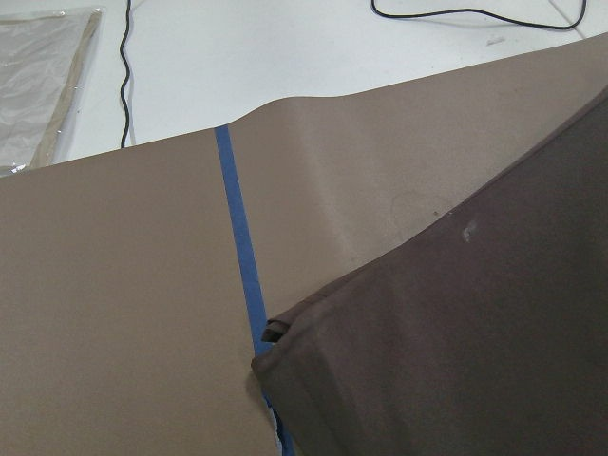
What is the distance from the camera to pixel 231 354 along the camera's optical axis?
0.243 meters

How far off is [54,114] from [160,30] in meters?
0.176

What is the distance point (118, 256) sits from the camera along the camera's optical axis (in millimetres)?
281

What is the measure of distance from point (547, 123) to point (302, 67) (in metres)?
0.292

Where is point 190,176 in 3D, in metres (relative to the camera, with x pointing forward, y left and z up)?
(0.308, 0.079, 0.038)

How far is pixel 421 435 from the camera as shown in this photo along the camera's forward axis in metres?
0.211

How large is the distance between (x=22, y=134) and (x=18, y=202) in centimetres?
21.5

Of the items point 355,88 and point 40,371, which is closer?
point 40,371

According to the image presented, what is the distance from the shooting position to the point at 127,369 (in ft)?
0.799

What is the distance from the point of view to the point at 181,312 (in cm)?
25.8

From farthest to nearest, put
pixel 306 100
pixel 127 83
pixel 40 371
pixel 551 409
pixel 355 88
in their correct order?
pixel 127 83
pixel 355 88
pixel 306 100
pixel 40 371
pixel 551 409

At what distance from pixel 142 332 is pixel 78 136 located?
32.3 centimetres

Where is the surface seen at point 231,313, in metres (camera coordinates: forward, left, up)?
(0.255, 0.042, -0.048)

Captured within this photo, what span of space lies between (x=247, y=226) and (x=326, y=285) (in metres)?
0.065

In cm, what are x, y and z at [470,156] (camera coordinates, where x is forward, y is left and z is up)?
(29.7, -11.2, 5.0)

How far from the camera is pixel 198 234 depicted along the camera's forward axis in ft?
0.930

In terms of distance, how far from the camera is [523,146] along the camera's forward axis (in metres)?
0.297

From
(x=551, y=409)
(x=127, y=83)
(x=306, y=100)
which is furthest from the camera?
(x=127, y=83)

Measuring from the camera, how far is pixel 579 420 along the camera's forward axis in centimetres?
21.2

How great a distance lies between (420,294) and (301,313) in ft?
0.222

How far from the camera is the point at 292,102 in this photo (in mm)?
331

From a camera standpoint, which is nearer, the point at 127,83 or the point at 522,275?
the point at 522,275
